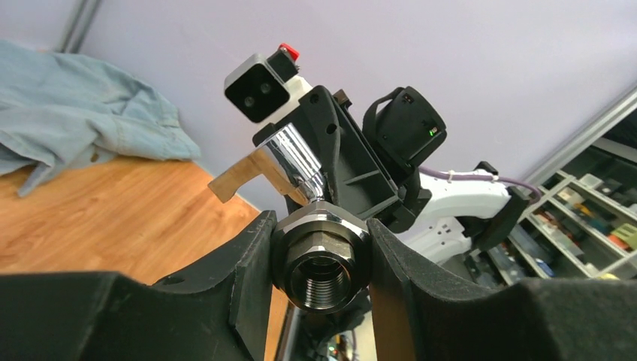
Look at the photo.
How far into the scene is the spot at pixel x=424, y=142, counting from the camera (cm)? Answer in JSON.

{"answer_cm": 30.4}

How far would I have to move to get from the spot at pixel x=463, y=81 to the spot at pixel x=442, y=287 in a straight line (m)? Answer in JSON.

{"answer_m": 0.738}

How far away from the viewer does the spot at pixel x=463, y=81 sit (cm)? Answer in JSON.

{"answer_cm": 70.7}

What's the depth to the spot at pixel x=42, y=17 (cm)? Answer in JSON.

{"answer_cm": 64.3}

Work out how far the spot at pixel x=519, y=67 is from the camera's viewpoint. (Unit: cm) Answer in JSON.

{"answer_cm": 68.6}

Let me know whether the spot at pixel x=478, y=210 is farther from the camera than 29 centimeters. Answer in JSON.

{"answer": true}

